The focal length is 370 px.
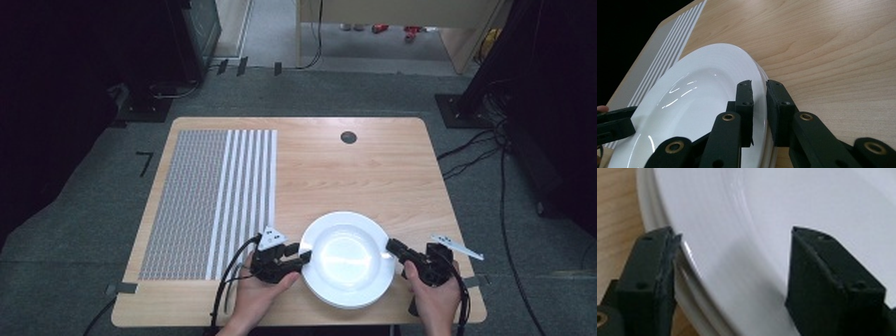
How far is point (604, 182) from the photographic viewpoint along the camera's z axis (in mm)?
164

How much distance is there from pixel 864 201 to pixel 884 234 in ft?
0.066

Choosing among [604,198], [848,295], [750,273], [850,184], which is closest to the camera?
[848,295]

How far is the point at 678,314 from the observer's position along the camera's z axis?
0.145 meters

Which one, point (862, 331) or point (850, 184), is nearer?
point (862, 331)

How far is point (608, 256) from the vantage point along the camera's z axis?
147mm

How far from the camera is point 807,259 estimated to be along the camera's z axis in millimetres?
88

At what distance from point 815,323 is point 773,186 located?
0.343 feet

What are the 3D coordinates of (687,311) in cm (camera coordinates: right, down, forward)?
(-1.6, 1.6, 9.8)

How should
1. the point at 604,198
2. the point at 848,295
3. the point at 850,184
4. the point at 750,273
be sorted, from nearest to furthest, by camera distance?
the point at 848,295 → the point at 750,273 → the point at 604,198 → the point at 850,184

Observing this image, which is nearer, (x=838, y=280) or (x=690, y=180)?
(x=838, y=280)

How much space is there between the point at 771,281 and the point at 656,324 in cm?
4.0

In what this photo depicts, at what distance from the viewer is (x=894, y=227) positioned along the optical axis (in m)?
0.204

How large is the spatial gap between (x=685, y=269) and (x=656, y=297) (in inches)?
0.95

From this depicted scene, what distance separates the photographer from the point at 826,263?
82mm

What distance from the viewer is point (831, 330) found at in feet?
0.254

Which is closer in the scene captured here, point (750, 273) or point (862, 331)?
point (862, 331)

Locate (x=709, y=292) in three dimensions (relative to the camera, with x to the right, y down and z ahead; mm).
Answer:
(-9, 10, 92)

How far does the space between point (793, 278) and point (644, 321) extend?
4.1 centimetres

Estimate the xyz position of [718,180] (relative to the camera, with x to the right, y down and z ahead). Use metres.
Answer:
(-0.009, -0.023, 0.120)

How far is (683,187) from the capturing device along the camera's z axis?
0.105 meters

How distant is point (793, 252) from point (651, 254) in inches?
1.41

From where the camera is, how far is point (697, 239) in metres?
0.097
